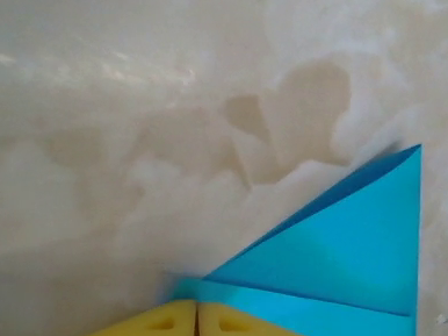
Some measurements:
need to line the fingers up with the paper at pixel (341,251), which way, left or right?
right
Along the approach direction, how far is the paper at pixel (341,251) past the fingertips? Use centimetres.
3.2
